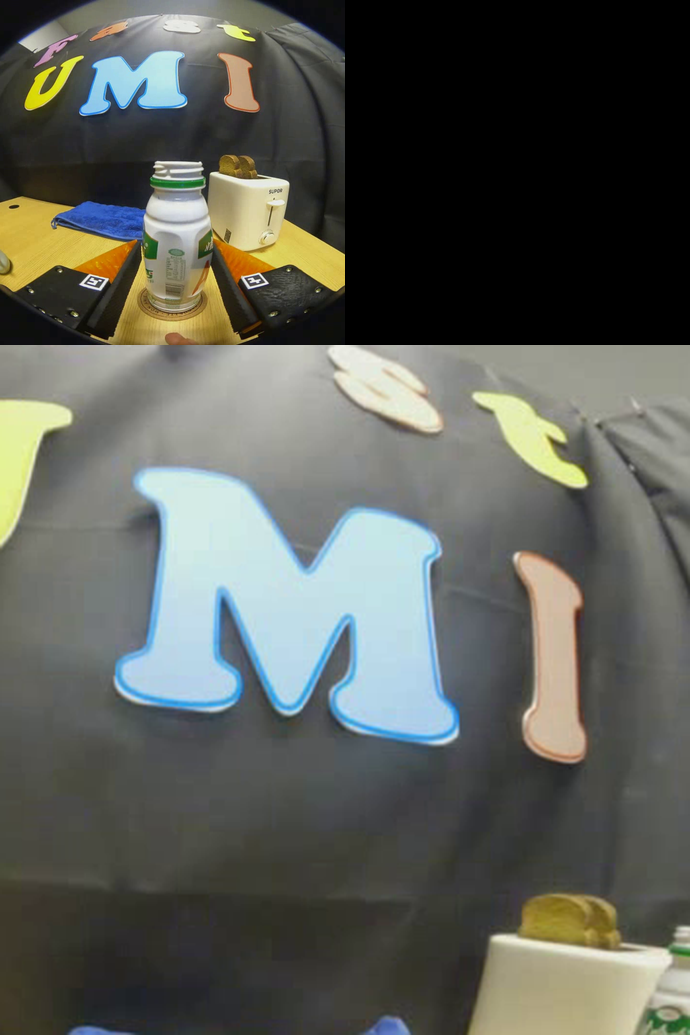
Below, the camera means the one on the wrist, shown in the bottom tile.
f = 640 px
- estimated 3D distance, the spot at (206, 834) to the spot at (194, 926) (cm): 9.8
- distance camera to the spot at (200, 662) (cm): 60.2
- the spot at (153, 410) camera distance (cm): 72.6
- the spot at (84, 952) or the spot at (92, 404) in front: spot at (84, 952)
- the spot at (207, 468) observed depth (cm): 71.5
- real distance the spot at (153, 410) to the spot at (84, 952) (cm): 73.5
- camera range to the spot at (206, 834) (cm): 54.9
